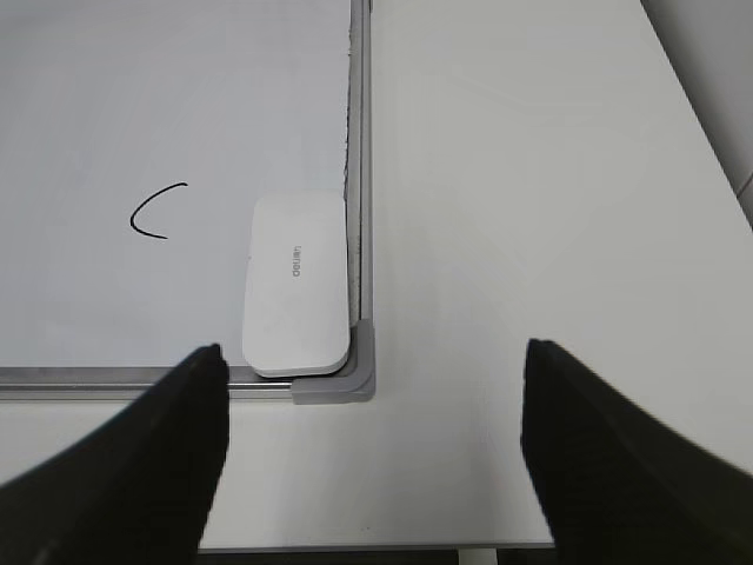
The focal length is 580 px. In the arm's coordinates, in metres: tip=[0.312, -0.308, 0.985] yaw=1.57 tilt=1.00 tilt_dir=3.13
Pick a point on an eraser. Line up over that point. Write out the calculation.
Eraser: pixel (297, 284)
Where the gripper would land: (361, 528)
Gap right in the image ≈ -0.040 m
Gap up in the image ≈ 0.139 m
Image right, in the arm's axes = (cos(yaw), sin(yaw)) = (cos(1.57), sin(1.57)) = (0.001, 1.000)
Image up, in the arm's axes = (-sin(yaw), cos(yaw)) = (-1.000, 0.001)
Move = gap right × image right + gap up × image up = -0.040 × (0.001, 1.000) + 0.139 × (-1.000, 0.001) = (-0.139, -0.040) m
Target = tip + move = (0.312, -0.308) + (-0.139, -0.040) = (0.173, -0.348) m
Distance to move = √((-0.139)² + (-0.040)²) = 0.145 m
Lined up already (within 0.02 m)? 0.145 ≥ 0.02, so no
